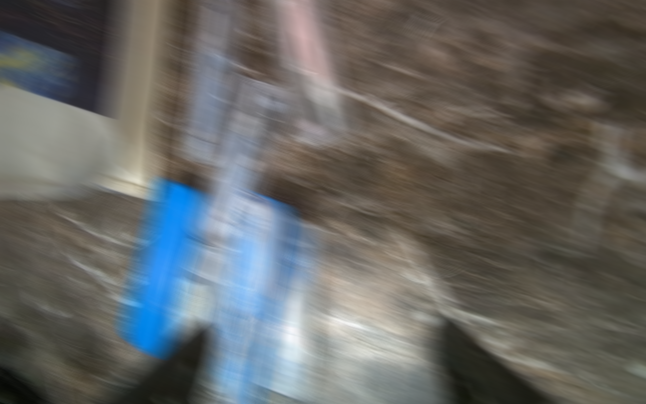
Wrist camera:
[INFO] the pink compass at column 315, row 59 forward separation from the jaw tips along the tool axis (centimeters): 14
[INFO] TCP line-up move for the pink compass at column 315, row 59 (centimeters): left 1, up 10
